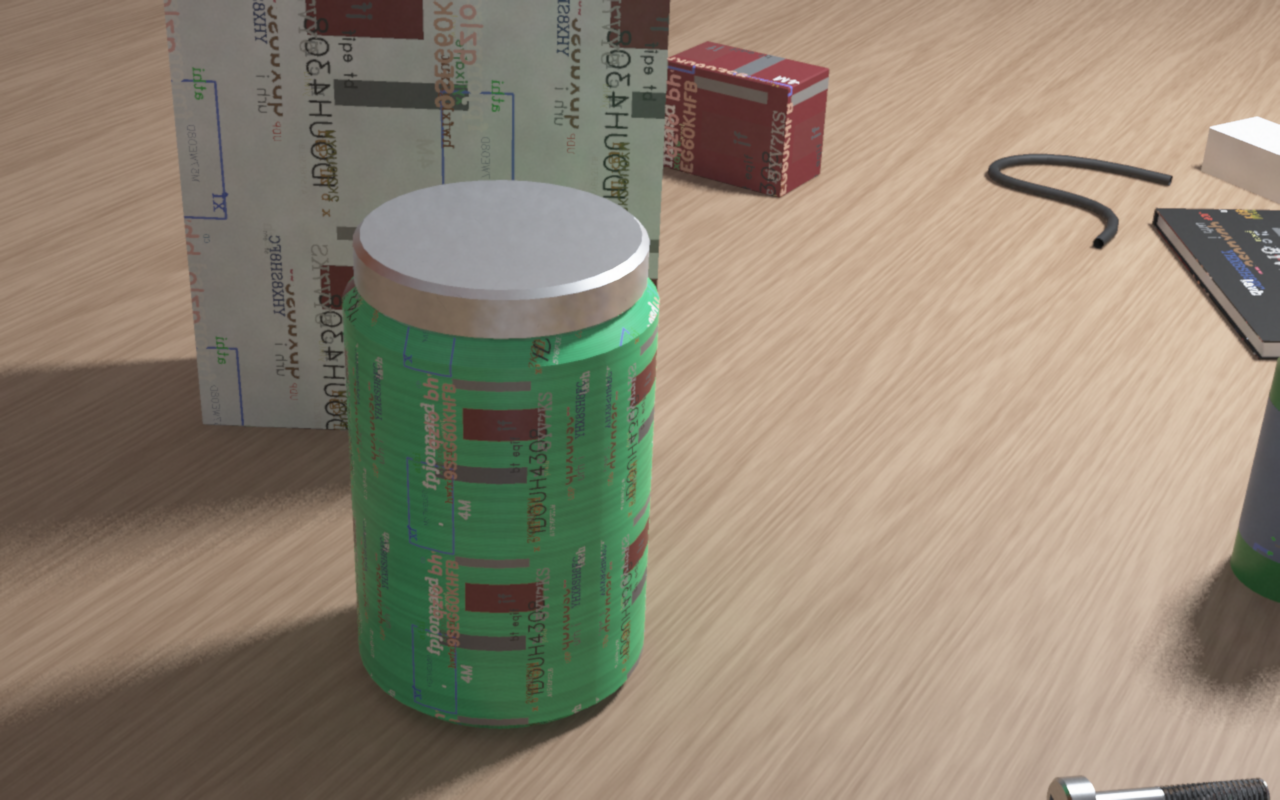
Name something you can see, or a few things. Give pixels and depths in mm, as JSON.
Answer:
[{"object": "jar", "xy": [500, 448], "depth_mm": 468}]

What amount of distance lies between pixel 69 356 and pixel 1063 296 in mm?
442

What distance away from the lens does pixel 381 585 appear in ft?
1.659

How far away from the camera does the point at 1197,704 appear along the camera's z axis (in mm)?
543

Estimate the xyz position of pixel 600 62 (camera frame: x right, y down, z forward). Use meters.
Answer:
(-0.014, -0.117, 0.604)

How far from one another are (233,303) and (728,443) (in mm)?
195

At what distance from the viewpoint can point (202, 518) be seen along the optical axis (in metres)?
0.616

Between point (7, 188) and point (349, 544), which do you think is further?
point (7, 188)

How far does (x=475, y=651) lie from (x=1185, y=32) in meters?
0.892

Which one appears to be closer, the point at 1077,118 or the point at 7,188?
the point at 7,188

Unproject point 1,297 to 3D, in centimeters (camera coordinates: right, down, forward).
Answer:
(-28.1, -4.5, 76.9)

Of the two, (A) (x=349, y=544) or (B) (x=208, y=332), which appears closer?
(A) (x=349, y=544)

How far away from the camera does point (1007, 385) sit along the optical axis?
73.0cm

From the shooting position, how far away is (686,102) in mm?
917

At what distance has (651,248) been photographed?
63.6cm

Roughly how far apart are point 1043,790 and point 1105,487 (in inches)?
7.20

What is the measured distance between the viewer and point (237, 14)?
598mm

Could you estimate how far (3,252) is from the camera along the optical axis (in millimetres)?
812
